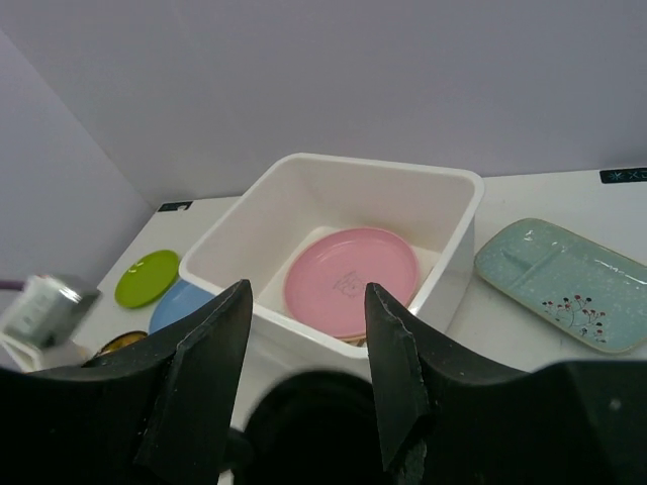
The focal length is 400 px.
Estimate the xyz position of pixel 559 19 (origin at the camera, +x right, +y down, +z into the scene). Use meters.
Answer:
(0.306, -0.297, 0.508)

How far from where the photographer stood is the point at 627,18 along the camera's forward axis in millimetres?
488

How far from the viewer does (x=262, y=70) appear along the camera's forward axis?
691 millimetres

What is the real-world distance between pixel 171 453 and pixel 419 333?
0.059 meters

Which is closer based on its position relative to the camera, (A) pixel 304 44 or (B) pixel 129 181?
(A) pixel 304 44

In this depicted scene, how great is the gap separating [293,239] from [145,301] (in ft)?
1.095

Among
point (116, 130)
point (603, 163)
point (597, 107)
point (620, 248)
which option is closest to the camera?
point (620, 248)

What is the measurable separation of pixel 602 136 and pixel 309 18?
1.592 feet

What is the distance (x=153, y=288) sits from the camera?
80.6cm

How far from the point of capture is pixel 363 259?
60.6 centimetres

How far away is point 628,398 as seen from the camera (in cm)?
3.2

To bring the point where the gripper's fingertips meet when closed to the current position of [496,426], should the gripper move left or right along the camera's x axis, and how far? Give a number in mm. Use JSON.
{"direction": "right", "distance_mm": 26}

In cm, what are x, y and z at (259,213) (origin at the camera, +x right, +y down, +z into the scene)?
(-10.3, -5.6, 63.4)

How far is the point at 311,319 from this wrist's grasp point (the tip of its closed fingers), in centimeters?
41.8

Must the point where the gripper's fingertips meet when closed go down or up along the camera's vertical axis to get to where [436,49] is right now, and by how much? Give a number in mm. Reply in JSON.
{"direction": "up", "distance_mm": 311}

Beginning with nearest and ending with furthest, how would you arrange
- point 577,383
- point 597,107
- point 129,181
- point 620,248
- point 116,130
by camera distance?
point 577,383, point 620,248, point 597,107, point 116,130, point 129,181

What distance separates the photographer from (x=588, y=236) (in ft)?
1.811

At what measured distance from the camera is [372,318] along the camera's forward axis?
0.128 metres

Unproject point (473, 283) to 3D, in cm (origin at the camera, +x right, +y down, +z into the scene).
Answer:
(21.3, 5.0, 56.2)

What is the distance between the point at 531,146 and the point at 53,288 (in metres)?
0.681

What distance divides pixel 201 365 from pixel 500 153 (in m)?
0.697

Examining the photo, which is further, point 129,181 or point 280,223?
point 129,181

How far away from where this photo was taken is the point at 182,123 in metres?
0.838

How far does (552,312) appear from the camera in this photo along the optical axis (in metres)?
0.483

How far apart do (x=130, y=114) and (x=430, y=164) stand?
0.645m

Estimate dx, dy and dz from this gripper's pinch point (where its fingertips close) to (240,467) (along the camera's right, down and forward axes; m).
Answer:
(-0.051, 0.134, 0.121)

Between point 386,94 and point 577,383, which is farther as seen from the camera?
point 386,94
